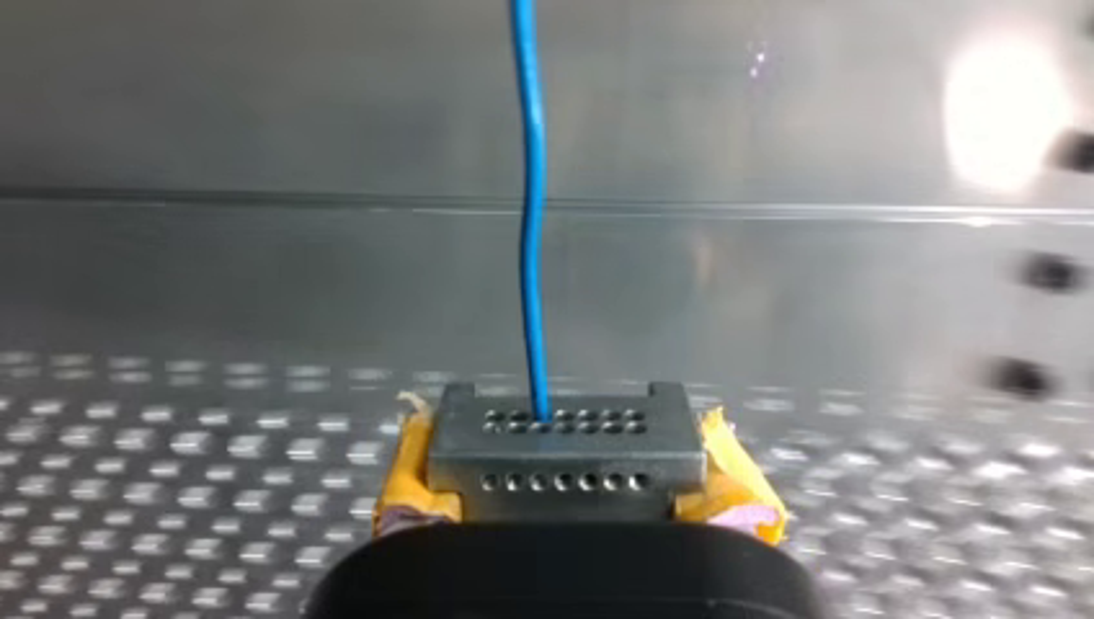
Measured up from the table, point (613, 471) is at 111 mm.
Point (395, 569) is 146 mm above the table.
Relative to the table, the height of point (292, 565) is 0 mm.
